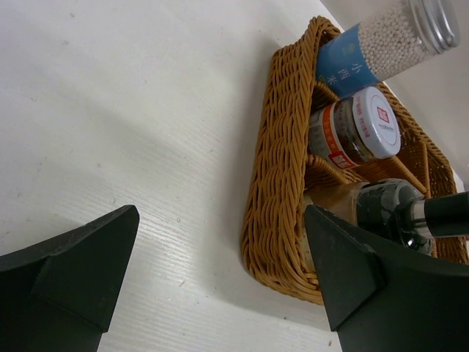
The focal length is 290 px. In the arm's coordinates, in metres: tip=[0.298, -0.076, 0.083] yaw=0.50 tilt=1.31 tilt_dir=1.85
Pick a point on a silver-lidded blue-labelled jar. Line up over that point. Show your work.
Silver-lidded blue-labelled jar: at (412, 31)
Spot straight below the gripper: (158, 231)
Error right in the picture ≈ 0.132 m
Error up in the picture ≈ 0.154 m
Picture right, in the arm's axes = (cos(yaw), sin(yaw)) = (cos(0.50), sin(0.50)) = (0.878, 0.479)
Picture up, in the arm's axes = (-sin(yaw), cos(yaw)) = (-0.479, 0.878)
Move = error right × picture right + error up × picture up = 0.132 × (0.878, 0.479) + 0.154 × (-0.479, 0.878) = (0.042, 0.198) m
New position = tip + move = (0.298, -0.076) + (0.042, 0.198) = (0.340, 0.122) m
Distance to move = √(0.042² + 0.198²) = 0.202 m
Lined up to begin with (within 0.02 m)? 0.202 ≥ 0.02, so no
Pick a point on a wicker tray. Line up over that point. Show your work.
Wicker tray: at (287, 171)
Spot straight below the gripper: (158, 231)
Error right in the picture ≈ 0.077 m
Error up in the picture ≈ 0.048 m
Picture right, in the arm's axes = (cos(yaw), sin(yaw)) = (cos(0.50), sin(0.50)) = (0.878, 0.479)
Picture up, in the arm's axes = (-sin(yaw), cos(yaw)) = (-0.479, 0.878)
Move = error right × picture right + error up × picture up = 0.077 × (0.878, 0.479) + 0.048 × (-0.479, 0.878) = (0.045, 0.079) m
New position = tip + move = (0.298, -0.076) + (0.045, 0.079) = (0.343, 0.003) m
Distance to move = √(0.045² + 0.079²) = 0.091 m
Lined up to begin with (within 0.02 m)? 0.091 ≥ 0.02, so no
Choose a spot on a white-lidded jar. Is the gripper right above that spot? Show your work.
White-lidded jar: at (354, 132)
Spot straight below the gripper: (158, 231)
Error right in the picture ≈ 0.117 m
Error up in the picture ≈ 0.080 m
Picture right, in the arm's axes = (cos(yaw), sin(yaw)) = (cos(0.50), sin(0.50)) = (0.878, 0.479)
Picture up, in the arm's axes = (-sin(yaw), cos(yaw)) = (-0.479, 0.878)
Move = error right × picture right + error up × picture up = 0.117 × (0.878, 0.479) + 0.080 × (-0.479, 0.878) = (0.064, 0.126) m
New position = tip + move = (0.298, -0.076) + (0.064, 0.126) = (0.362, 0.050) m
Distance to move = √(0.064² + 0.126²) = 0.141 m
Lined up (within 0.02 m)? 0.141 ≥ 0.02, so no
